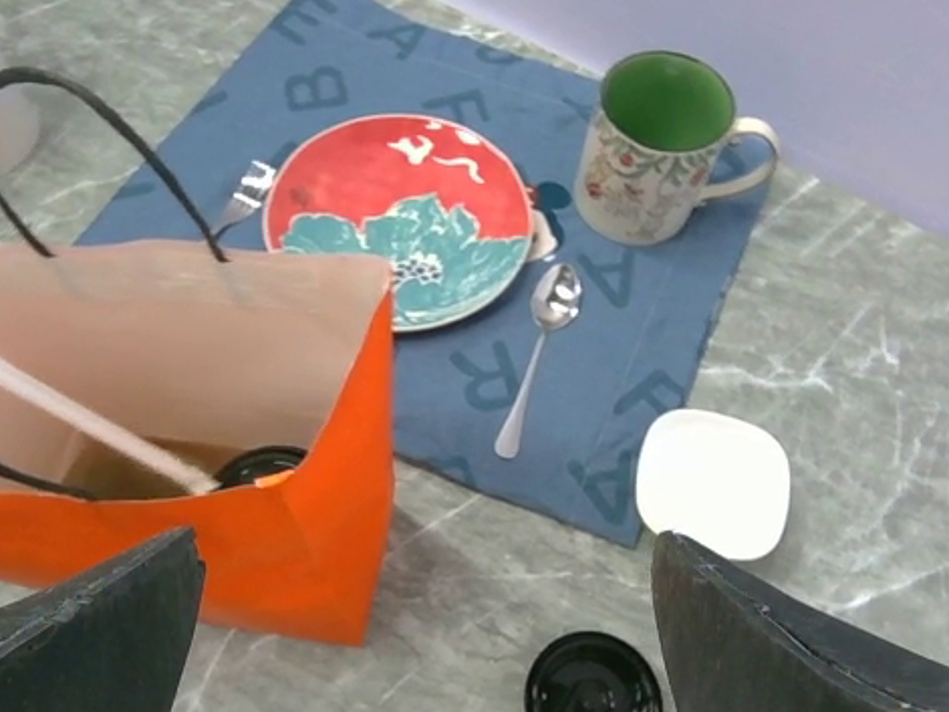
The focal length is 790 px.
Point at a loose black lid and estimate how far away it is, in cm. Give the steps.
Pixel: (595, 702)
Endpoints: (524, 703), (661, 703)
Size in the image = 661 - 524 = 137 px
Physical size ≈ 8.9 cm
Distance = focal length · physical size / size in the image = 790 · 8.9 / 137 = 51.3 cm
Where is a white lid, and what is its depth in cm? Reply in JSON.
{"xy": [716, 485], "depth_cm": 54.0}
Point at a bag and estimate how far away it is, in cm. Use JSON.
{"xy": [339, 525], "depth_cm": 38.0}
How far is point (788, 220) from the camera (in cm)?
68.7
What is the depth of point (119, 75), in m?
0.72
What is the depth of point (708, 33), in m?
0.66
